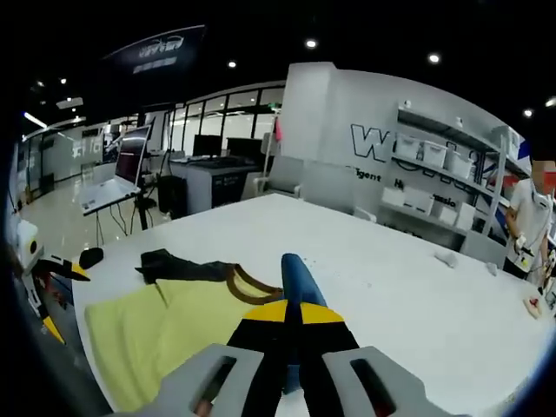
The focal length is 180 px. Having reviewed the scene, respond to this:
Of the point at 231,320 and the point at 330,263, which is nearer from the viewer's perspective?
the point at 231,320

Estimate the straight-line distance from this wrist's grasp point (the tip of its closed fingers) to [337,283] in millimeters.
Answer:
354

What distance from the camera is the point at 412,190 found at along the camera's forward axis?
1.79m

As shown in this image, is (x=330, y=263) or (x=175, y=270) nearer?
(x=175, y=270)

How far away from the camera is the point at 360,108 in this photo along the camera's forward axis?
7.104 ft

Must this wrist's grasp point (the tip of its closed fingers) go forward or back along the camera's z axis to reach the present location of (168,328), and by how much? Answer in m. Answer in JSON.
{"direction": "forward", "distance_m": 0.094}

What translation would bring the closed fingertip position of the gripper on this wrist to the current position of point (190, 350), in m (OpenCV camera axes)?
(-0.167, 0.158, 0.077)

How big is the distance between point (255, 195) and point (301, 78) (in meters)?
1.91

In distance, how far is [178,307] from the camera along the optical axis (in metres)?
0.27

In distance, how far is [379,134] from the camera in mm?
2150

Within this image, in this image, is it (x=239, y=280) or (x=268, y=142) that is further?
(x=268, y=142)

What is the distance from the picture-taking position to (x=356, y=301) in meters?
0.38

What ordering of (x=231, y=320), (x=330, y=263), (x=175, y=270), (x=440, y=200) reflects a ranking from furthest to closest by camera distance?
(x=440, y=200) → (x=330, y=263) → (x=175, y=270) → (x=231, y=320)

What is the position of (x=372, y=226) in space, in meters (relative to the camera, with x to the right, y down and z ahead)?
(0.441, 0.048, 0.895)

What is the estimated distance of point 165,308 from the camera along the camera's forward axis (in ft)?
0.87

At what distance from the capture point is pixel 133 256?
14.69 inches

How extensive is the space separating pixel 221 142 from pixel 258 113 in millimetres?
1239

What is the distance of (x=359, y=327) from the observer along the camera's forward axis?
12.02 inches

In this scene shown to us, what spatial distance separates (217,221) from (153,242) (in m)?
0.27

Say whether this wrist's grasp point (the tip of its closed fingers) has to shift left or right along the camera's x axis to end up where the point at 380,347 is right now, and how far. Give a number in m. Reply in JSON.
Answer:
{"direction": "right", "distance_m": 0.167}

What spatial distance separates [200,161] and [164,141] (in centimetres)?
403.6

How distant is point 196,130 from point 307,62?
12.357 ft

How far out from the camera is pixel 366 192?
241.8 cm

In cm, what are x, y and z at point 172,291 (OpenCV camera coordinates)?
(-23.9, 15.4, 30.3)

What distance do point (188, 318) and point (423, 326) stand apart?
1.675ft

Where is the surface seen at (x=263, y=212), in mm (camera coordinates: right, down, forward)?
(-115, -22, 858)

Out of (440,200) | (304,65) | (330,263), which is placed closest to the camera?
(330,263)
